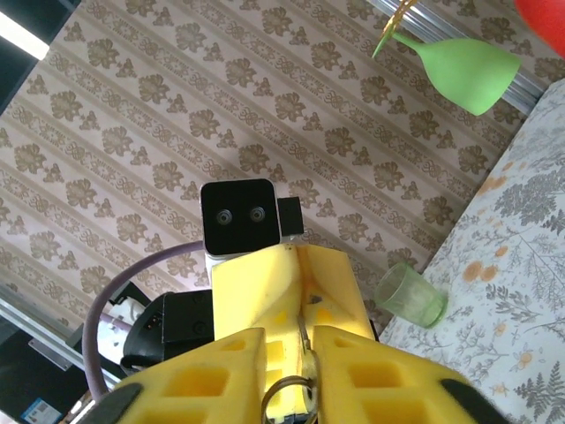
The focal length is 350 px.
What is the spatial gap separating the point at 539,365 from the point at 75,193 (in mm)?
874

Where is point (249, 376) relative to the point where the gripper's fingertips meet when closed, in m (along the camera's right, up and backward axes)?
(-0.008, 0.004, 0.028)

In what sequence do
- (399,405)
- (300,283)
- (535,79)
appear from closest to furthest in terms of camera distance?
(399,405), (300,283), (535,79)

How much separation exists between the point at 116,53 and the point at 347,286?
0.87 m

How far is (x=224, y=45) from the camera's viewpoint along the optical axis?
0.77 m

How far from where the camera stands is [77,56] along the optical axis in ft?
2.54

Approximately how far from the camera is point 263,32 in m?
0.77

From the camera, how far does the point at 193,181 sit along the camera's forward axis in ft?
2.54

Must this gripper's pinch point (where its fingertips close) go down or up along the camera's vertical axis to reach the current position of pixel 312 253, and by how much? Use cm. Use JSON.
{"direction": "up", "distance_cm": 2.4}

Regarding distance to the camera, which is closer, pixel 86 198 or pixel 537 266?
pixel 537 266

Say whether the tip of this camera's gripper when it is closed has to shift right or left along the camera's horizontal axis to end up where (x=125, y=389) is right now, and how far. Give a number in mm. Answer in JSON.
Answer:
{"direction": "left", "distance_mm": 30}

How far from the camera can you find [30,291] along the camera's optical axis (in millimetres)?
777

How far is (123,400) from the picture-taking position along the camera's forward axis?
0.06m

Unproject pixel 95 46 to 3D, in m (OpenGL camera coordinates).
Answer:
(-0.431, 0.376, -0.775)

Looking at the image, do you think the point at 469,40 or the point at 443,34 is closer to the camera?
the point at 469,40

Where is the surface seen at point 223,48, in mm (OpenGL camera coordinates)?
(-138, 369, -773)

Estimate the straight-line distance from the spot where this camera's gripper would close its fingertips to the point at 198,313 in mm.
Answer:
80

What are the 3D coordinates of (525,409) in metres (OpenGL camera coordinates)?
(0.238, -0.195, -0.337)

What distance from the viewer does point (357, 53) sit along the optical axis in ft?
2.54

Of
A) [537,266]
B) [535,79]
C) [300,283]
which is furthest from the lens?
[535,79]

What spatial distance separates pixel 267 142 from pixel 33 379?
2.431 feet

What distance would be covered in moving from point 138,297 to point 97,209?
1.444 ft

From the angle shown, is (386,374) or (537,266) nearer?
(386,374)

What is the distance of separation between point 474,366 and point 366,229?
1.264ft

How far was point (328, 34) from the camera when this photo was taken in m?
0.77

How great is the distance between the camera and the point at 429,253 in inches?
30.56

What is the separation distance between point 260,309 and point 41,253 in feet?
2.88
